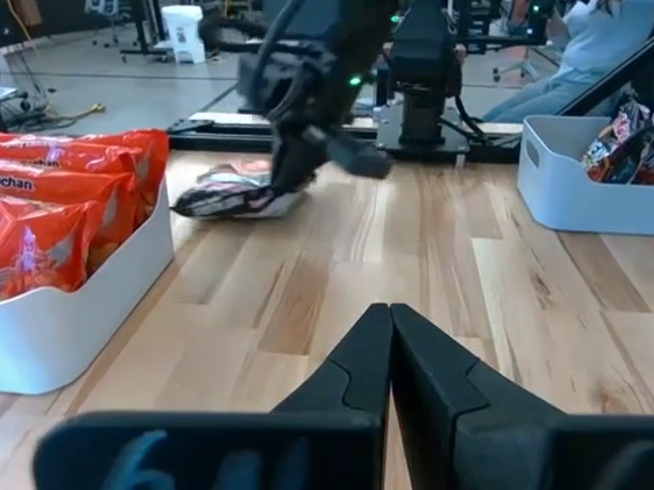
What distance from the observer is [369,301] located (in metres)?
0.361

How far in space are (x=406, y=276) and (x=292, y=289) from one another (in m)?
0.101

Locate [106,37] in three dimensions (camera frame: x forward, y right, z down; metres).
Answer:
(5.791, -2.805, -2.658)

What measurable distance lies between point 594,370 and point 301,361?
0.662 feet

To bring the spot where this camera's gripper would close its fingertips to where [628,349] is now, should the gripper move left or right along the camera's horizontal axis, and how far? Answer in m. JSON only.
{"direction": "right", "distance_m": 0.202}

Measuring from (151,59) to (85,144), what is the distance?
6.038m

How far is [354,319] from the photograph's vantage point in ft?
1.128

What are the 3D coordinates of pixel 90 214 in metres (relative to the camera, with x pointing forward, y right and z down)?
(0.288, -0.150, -0.019)

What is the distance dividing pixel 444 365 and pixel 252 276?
0.335m

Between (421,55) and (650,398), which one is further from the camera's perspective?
(421,55)

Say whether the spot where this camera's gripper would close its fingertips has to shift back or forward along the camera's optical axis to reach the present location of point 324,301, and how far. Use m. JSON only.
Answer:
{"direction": "forward", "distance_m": 0.254}

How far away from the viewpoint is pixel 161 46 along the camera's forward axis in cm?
553.3

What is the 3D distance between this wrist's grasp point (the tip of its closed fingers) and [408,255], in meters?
0.314

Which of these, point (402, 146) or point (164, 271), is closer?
point (164, 271)

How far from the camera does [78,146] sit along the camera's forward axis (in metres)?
0.345

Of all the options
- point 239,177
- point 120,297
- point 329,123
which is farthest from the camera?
point 239,177

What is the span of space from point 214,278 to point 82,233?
129 millimetres

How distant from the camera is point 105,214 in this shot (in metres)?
0.315

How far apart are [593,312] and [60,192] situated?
1.325 feet

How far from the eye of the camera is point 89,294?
0.300 metres

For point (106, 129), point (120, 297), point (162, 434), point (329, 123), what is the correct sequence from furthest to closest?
point (106, 129), point (329, 123), point (120, 297), point (162, 434)

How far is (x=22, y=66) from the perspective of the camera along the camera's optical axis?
483.7cm

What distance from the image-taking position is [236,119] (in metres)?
0.742

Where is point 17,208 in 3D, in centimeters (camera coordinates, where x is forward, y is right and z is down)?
(27.9, -18.9, -2.2)

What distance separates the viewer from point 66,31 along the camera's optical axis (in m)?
5.578

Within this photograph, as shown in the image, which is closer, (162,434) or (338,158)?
(162,434)

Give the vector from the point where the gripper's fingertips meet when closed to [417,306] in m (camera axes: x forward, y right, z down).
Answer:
(0.245, 0.057, 0.030)
